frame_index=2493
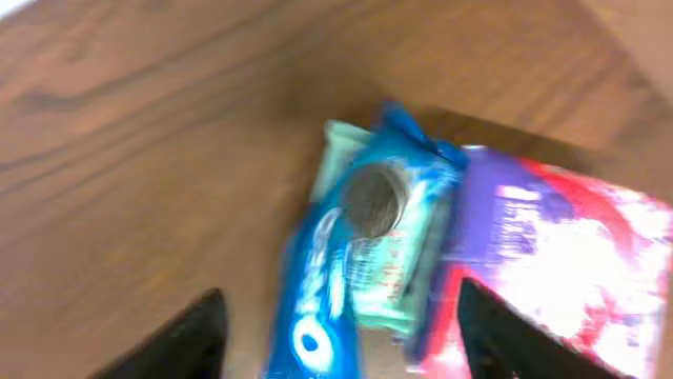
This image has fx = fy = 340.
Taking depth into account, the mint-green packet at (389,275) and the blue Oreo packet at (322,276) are 3.9 cm apart.
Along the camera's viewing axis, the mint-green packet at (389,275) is 19.6 cm out.
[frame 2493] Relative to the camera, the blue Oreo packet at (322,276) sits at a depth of 19.0 cm.
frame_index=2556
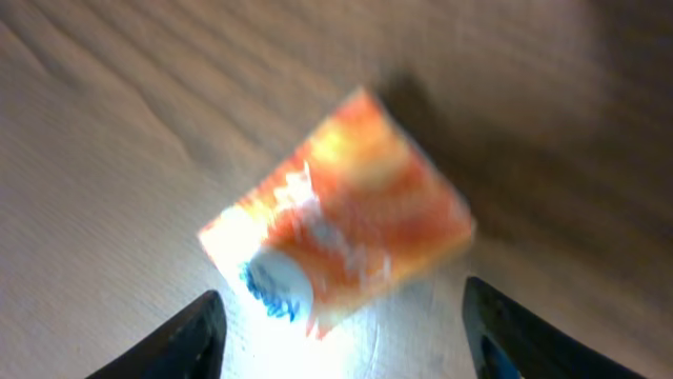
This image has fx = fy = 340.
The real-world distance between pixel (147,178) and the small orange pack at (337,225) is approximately 10.0 cm.
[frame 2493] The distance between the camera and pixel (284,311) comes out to 20.2 cm.
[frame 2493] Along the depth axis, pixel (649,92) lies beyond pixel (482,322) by 18.2 cm.
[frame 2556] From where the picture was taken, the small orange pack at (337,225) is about 9.6 cm away.
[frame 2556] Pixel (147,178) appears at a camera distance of 15.0 cm.
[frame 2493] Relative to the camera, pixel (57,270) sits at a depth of 22.7 cm.
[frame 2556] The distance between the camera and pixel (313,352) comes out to 13.7 cm.
